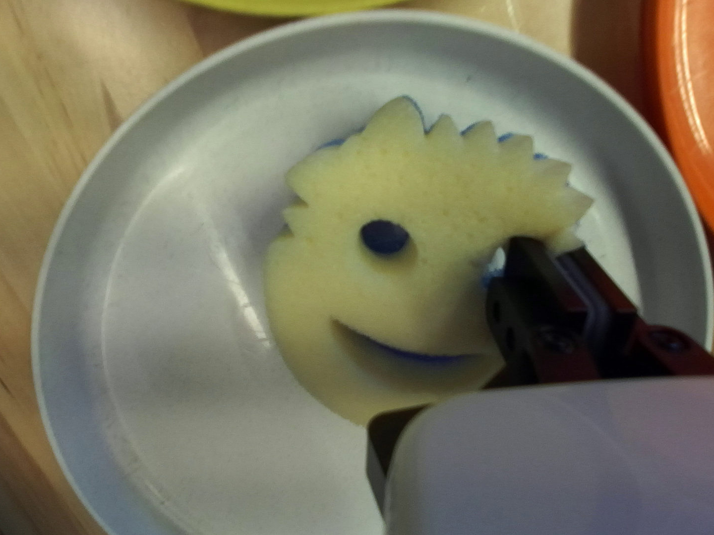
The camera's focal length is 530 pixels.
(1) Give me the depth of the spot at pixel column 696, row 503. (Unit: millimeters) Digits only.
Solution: 63
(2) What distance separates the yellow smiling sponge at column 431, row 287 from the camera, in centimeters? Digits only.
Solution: 15.6
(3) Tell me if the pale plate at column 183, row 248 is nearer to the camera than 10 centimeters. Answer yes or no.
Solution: no
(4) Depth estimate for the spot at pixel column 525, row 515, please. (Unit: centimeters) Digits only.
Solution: 6.3
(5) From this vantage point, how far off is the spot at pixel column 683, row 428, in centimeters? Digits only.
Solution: 7.3
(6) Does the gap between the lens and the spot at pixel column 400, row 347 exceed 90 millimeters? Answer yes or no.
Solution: yes
